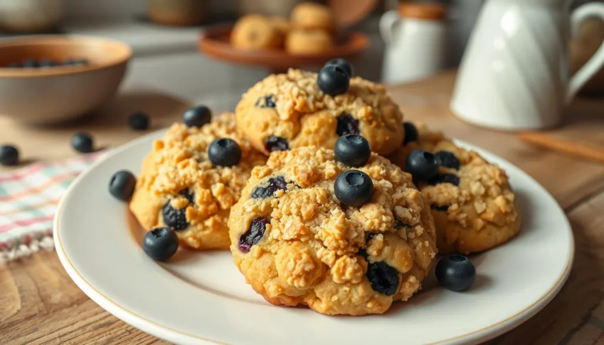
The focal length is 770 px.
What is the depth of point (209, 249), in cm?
33.6
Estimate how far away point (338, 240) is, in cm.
28.3
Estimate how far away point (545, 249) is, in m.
0.320
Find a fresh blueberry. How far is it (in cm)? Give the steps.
Pixel: (353, 188)
Opposite edges: (333, 185), (373, 191)
Size in the image = √((373 - 333)² + (191 - 185)²) = 40 px
Real size ≈ 1.5 cm
Depth = focal length × real size / size in the image = 770 × 1.5 / 40 = 28.9 cm
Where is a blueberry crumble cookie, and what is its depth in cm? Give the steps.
Pixel: (332, 231)
Opposite edges: (230, 217), (435, 247)
Size in the image = √((435 - 230)² + (247 - 217)²) = 207 px
Real size ≈ 7.9 cm
Depth = focal length × real size / size in the image = 770 × 7.9 / 207 = 29.4 cm
